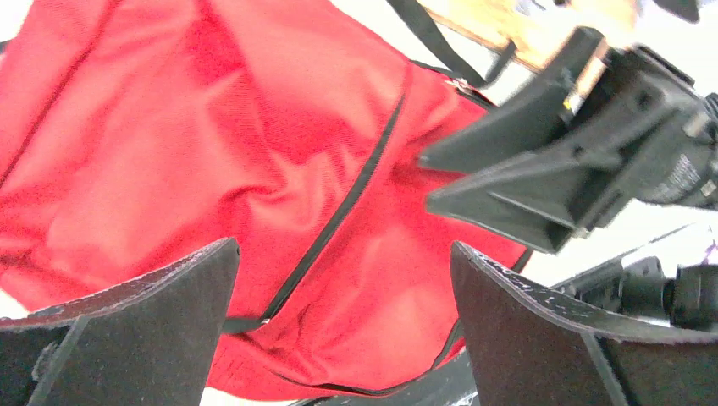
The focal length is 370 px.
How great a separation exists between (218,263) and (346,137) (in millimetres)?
127

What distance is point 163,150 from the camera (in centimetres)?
21.7

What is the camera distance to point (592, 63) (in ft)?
0.66

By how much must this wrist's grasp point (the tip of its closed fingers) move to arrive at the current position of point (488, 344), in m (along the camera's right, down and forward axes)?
(0.044, 0.023, -0.044)

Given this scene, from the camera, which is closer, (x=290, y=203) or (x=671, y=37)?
(x=290, y=203)

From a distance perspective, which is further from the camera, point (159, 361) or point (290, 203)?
point (290, 203)

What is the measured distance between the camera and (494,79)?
1.562 ft

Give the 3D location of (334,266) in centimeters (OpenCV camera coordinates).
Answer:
(-1.9, 4.9, 29.7)

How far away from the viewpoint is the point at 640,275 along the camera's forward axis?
519mm

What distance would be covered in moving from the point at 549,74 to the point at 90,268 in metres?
0.31

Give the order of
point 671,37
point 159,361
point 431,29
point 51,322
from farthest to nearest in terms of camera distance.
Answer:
point 671,37
point 431,29
point 159,361
point 51,322

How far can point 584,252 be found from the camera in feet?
1.68

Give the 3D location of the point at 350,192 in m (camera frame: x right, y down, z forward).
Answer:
(-0.005, -0.008, 0.231)

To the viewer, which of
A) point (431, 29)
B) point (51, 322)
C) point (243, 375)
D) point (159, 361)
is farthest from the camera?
point (431, 29)

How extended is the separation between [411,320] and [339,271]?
8.8 centimetres

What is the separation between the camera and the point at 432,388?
1.277ft

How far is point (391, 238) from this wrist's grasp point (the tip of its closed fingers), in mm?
169

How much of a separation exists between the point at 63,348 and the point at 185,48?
224 millimetres

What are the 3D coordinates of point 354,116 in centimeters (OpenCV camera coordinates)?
(-0.2, -5.5, 22.8)

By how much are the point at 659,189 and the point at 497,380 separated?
0.538 ft

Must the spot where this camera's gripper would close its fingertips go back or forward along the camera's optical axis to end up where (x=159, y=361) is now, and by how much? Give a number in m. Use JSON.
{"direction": "back", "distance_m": 0.059}

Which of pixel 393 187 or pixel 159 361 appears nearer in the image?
pixel 159 361

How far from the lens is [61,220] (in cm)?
21.9

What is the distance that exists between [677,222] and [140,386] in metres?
0.80

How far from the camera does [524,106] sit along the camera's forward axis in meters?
0.22

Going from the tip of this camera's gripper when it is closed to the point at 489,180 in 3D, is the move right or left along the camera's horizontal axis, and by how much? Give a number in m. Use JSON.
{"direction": "right", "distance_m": 0.077}

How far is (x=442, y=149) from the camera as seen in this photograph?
23.6cm
